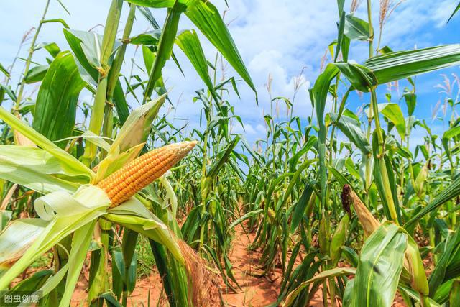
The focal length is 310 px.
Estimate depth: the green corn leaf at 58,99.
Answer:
around 58.1 centimetres
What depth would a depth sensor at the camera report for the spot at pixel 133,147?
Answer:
around 50.8 centimetres
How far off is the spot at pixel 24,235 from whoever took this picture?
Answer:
around 41.1 centimetres
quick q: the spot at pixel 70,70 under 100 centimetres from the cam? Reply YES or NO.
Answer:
YES
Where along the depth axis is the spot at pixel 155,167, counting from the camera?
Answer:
around 46.5 centimetres
